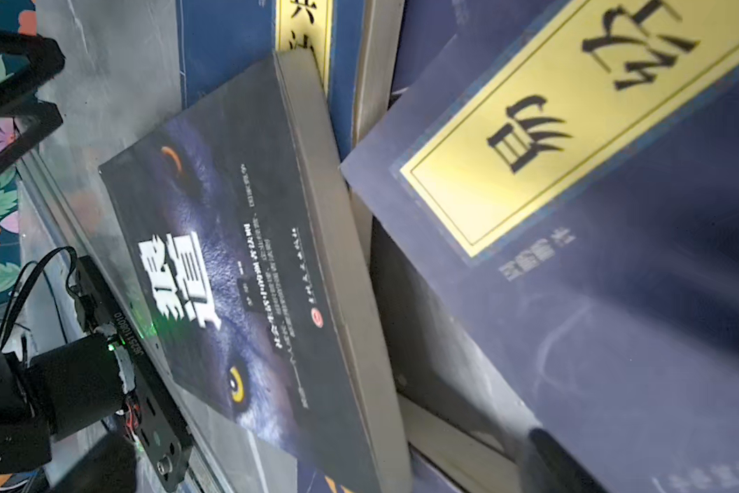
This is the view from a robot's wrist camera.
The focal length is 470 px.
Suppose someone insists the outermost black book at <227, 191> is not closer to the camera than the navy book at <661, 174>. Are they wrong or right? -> right
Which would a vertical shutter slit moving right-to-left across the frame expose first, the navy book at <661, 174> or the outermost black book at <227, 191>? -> the navy book
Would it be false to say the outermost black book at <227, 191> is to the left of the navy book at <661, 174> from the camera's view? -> no
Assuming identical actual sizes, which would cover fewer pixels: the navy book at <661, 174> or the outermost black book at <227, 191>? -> the outermost black book
